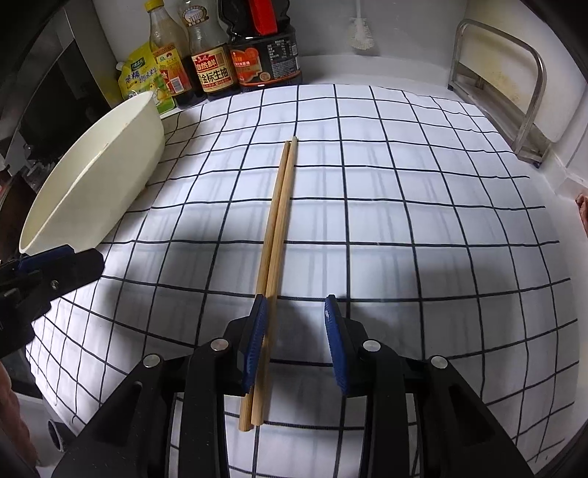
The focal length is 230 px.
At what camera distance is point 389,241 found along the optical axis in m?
0.145

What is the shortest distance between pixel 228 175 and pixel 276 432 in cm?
20.5

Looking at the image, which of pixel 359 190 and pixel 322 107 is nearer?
pixel 359 190

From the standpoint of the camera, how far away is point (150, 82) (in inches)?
11.11

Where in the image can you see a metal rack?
(515, 92)

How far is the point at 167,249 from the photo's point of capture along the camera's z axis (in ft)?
0.547

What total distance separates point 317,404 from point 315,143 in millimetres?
213

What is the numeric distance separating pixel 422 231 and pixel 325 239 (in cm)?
7.2

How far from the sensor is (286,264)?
0.483ft

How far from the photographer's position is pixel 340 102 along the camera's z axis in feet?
0.720

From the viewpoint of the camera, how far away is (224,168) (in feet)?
0.662

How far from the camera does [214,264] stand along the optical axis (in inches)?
6.07

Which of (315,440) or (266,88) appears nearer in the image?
(315,440)

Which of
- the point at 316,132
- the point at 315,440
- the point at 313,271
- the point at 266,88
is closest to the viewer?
the point at 315,440

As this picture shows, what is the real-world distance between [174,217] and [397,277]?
0.186 m

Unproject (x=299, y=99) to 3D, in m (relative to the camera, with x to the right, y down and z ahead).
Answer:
(0.005, -0.184, 0.232)

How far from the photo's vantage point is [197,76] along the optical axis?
0.906 feet

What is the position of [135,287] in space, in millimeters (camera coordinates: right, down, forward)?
(-134, 31, 154)

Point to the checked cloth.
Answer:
[404, 221]
